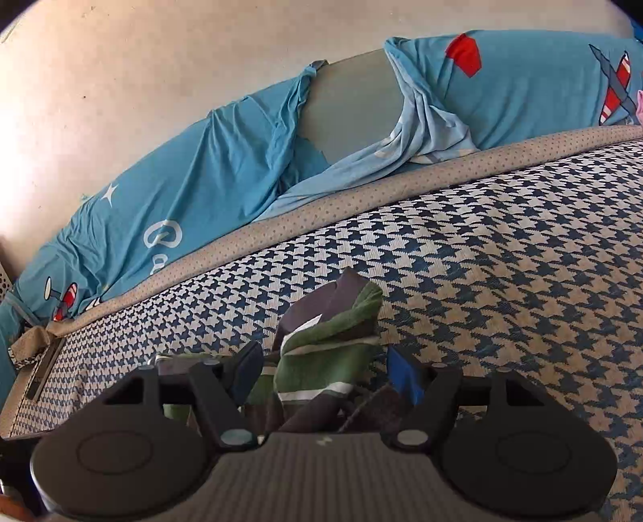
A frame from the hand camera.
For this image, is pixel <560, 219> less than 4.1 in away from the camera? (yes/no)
no

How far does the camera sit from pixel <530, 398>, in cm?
6 cm

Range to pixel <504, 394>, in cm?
7 cm

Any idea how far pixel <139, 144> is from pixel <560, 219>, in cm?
57 cm

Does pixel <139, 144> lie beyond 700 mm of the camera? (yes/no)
no

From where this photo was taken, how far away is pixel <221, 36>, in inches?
12 in

